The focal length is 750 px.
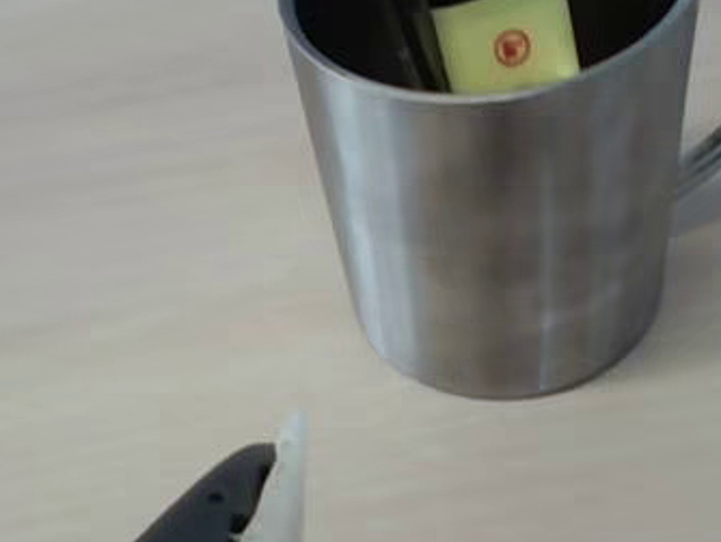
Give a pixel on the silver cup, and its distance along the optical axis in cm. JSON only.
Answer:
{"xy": [508, 208], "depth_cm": 19.1}

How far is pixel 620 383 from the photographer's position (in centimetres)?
22.9

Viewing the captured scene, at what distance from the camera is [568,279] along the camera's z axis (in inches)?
8.13

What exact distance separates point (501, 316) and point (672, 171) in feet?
0.190

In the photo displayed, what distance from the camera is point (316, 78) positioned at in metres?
0.190

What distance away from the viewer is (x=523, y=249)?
0.198 meters

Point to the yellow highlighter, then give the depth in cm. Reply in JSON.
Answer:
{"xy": [495, 22], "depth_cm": 19.9}

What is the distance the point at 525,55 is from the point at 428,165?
0.038 meters

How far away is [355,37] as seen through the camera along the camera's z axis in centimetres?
22.3

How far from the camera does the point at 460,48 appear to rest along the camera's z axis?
0.201 m

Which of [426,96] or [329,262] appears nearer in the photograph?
[426,96]

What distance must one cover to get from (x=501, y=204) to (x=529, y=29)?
4.3 cm

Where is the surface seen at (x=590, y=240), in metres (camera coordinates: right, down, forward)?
(0.059, -0.007, 0.202)

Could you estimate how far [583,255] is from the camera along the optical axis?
0.204 m

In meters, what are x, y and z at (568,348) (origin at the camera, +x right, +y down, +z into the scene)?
(0.060, 0.023, 0.220)

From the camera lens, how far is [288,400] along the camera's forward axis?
0.230m

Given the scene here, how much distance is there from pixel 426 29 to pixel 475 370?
9.2cm
